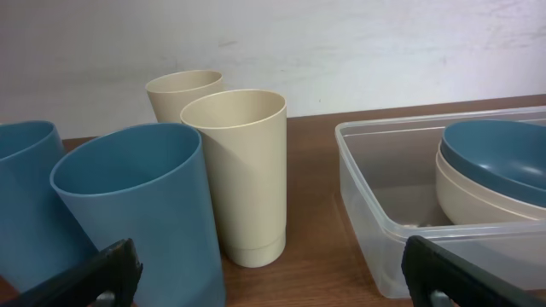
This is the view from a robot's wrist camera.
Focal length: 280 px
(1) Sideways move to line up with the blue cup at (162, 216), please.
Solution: 6 centimetres left
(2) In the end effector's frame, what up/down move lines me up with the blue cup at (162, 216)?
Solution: 3 centimetres down
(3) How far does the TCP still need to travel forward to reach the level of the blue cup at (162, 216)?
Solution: 6 centimetres
